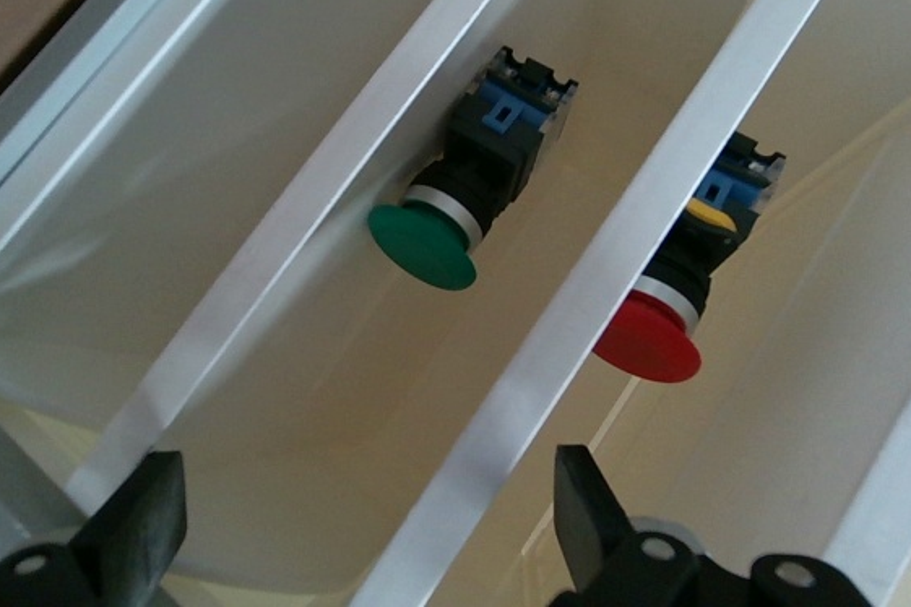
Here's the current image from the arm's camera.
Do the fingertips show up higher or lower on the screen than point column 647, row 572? In the photo, the fingertips appear higher than point column 647, row 572.
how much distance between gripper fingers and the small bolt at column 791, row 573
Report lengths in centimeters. Around 9.7 centimeters, I'd say.
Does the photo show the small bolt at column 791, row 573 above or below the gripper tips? The small bolt at column 791, row 573 appears below the gripper tips in the photo.
